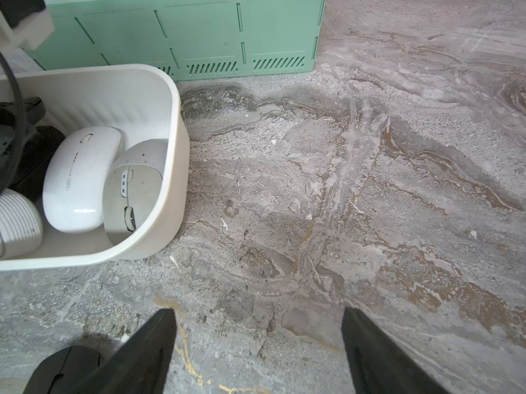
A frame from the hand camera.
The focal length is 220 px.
In the left-right direction, the storage box seen at column 176, row 136 is displaced from the claw by 2.8 inches left.
The lateral move that lines the hand up with the smooth white mouse seen at column 82, row 177 is 6.7 inches left.
The Euclidean distance from the gripper fingertips to the speckled grey mouse seen at column 135, row 190 is 6.0 inches.
In the left-right direction, the ribbed white mouse seen at column 9, row 222 is displaced from the claw by 8.4 inches left.
Moving straight along its axis, the tool tip reaches the level of the smooth white mouse seen at column 82, row 177 after 4.9 inches.
